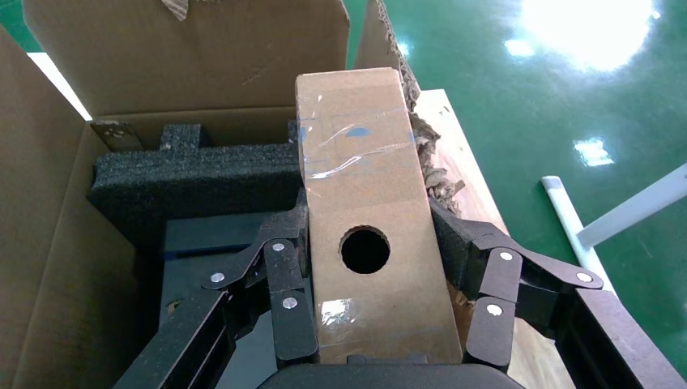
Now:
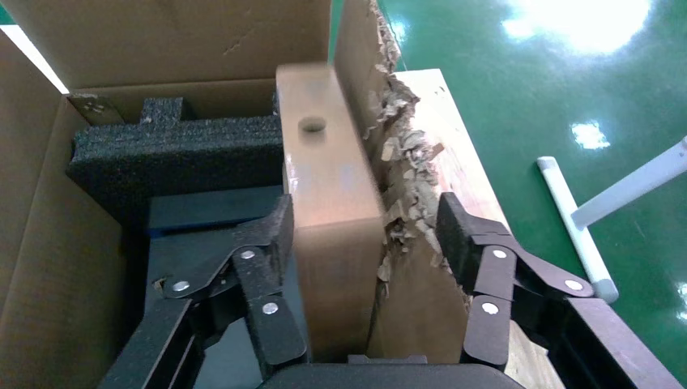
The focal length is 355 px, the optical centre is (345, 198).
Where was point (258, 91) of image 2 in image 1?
[274, 119]
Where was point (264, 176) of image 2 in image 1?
[278, 201]
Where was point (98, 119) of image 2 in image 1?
[118, 144]
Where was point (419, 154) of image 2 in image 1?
[442, 192]
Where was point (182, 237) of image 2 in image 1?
[196, 261]
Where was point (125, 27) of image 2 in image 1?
[150, 59]
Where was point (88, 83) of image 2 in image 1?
[111, 110]
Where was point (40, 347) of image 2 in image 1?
[59, 373]
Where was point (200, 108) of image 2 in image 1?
[218, 136]
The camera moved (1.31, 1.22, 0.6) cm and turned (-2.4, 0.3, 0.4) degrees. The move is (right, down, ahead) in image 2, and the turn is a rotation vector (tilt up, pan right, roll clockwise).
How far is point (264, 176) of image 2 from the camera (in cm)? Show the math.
In image 1: (278, 201)
Lens distortion: small
Without the rotation = (278, 201) rotated by (2.4, -0.3, -0.4) degrees = (276, 187)
Parallax in x = 276 - 264 = 12 px
Pixels from centre = 276 - 345 = -69 px
Depth = (focal length · move right - pixels from centre · move ahead) / parallax = (355 · 1.31 - (-69) · 0.6) / 12 = (465.05 - (-41.4)) / 12 = 506.45 / 12 = 42.2 cm
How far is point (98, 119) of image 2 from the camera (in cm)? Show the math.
In image 1: (118, 144)
Lens distortion: small
Without the rotation = (118, 144) rotated by (2.4, -0.3, -0.4) degrees = (113, 130)
Parallax in x = 113 - 98 = 15 px
Pixels from centre = 113 - 345 = -232 px
Depth = (focal length · move right - pixels from centre · move ahead) / parallax = (355 · 1.31 - (-232) · 0.6) / 15 = (465.05 - (-139.2)) / 15 = 604.25 / 15 = 40.3 cm
